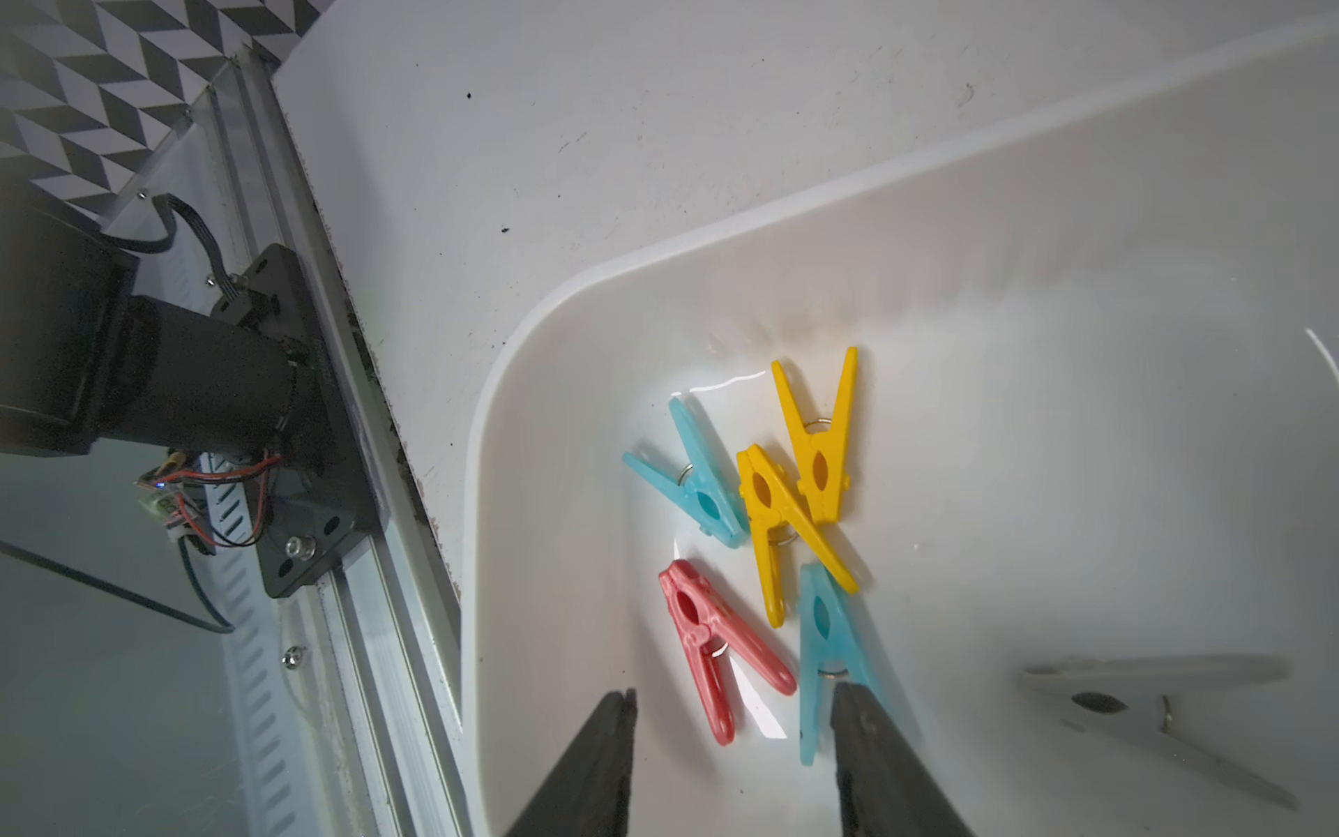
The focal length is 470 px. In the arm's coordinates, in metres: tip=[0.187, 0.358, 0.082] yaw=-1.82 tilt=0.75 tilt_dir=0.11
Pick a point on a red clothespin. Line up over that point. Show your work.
Red clothespin: pixel (696, 630)
Going straight down, the gripper lands at: (767, 643)
Gap right in the picture ~ -0.023 m
Gap up in the picture ~ 0.002 m
Picture right, in the arm's axes = (cos(yaw), sin(yaw)) = (cos(-1.82), sin(-1.82)) = (-0.247, -0.969)
Picture up, in the arm's axes = (-sin(yaw), cos(yaw)) = (0.969, -0.247)
Move = gap right * picture right + gap up * picture up = -0.023 * (-0.247, -0.969) + 0.002 * (0.969, -0.247) = (0.008, 0.022) m
Target = tip + move = (0.187, 0.358) + (0.008, 0.022) = (0.195, 0.380) m
Distance to move = sqrt(0.008**2 + 0.022**2) = 0.023 m
Lined up already (within 0.02 m)? 0.023 >= 0.02, so no
